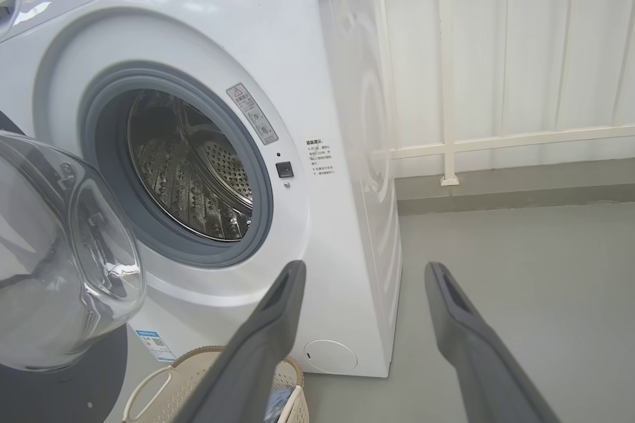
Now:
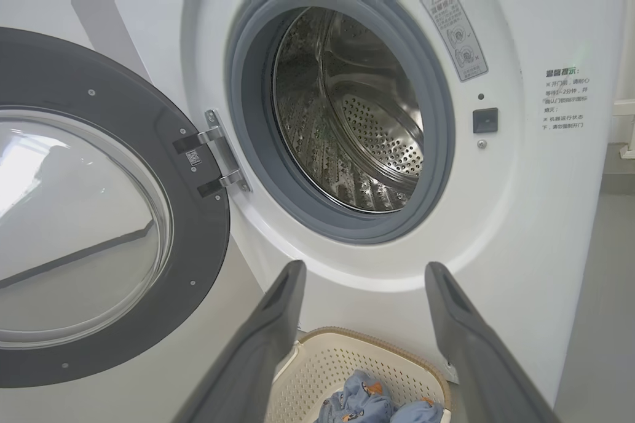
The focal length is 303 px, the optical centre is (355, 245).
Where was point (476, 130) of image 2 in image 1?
[280, 176]
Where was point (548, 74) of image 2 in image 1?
[307, 143]
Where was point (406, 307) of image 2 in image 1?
hidden
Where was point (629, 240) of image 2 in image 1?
[446, 244]
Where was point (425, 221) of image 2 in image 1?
[264, 241]
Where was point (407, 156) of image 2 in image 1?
hidden
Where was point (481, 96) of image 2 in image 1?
[278, 154]
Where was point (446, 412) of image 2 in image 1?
[295, 390]
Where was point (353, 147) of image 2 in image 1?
[219, 186]
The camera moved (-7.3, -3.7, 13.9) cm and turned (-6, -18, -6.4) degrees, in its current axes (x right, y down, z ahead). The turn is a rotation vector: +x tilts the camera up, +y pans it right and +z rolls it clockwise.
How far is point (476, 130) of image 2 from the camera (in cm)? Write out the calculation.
In image 1: (280, 176)
Lens distortion: small
Without the rotation = (280, 176) rotated by (6, 18, 6.4) degrees = (386, 141)
Shift in x = 386 - 476 = -90 px
Pixels from centre = 386 - 355 = 31 px
Depth = (focal length * move right - pixels from centre * move ahead) / shift = (303 * (-7.3) - 31 * 13.9) / (-90) = (-2211.9 - 430.9) / (-90) = -2642.8 / (-90) = 29.4 cm
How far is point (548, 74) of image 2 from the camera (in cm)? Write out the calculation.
In image 1: (307, 143)
Lens distortion: small
Without the rotation = (307, 143) rotated by (6, 18, 6.4) degrees = (417, 106)
Shift in x = 417 - 548 = -131 px
Pixels from centre = 417 - 355 = 62 px
Depth = (focal length * move right - pixels from centre * move ahead) / shift = (303 * (-7.3) - 62 * 13.9) / (-131) = (-2211.9 - 861.8) / (-131) = -3073.7 / (-131) = 23.5 cm
